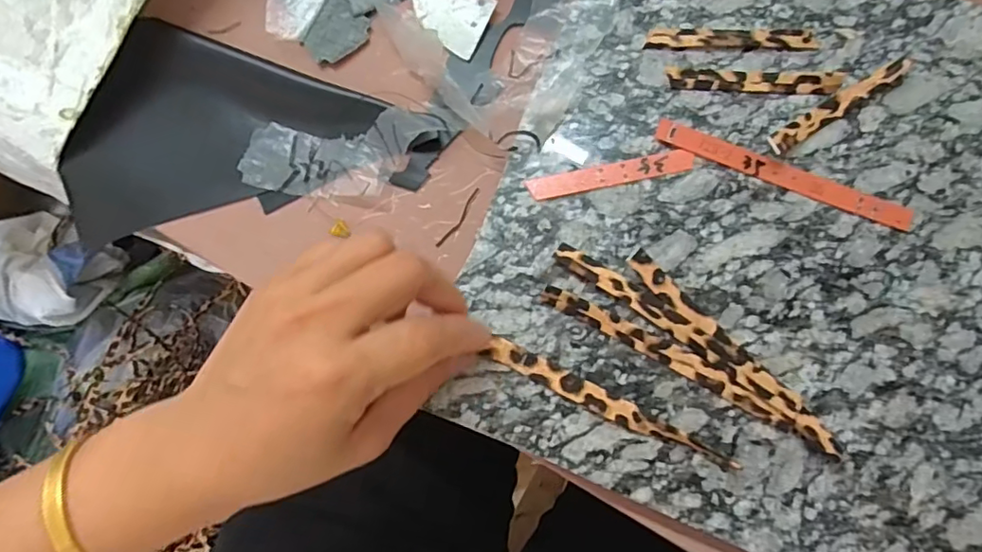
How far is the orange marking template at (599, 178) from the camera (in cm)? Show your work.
Edge pixels: (528, 190), (694, 157)
Physical size ≈ 8.6 cm
Size in the image = √((694 - 528)² + (190 - 157)²) = 169 px
Focal length ≈ 560 px
Depth = focal length × physical size / size in the image = 560 × 8.6 / 169 = 28.5 cm
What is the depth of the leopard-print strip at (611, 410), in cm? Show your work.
Edge pixels: (489, 341), (738, 468)
Physical size ≈ 13.0 cm
Size in the image = √((738 - 489)² + (468 - 341)²) = 280 px
Depth = focal length × physical size / size in the image = 560 × 13.0 / 280 = 26.0 cm
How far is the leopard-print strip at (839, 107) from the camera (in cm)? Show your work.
Edge pixels: (770, 147), (910, 61)
Physical size ≈ 8.3 cm
Size in the image = √((910 - 770)² + (147 - 61)²) = 164 px
Depth = focal length × physical size / size in the image = 560 × 8.3 / 164 = 28.3 cm
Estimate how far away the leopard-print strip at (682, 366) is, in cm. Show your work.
Edge pixels: (546, 287), (834, 441)
Physical size ≈ 15.4 cm
Size in the image = √((834 - 546)² + (441 - 287)²) = 327 px
Depth = focal length × physical size / size in the image = 560 × 15.4 / 327 = 26.4 cm
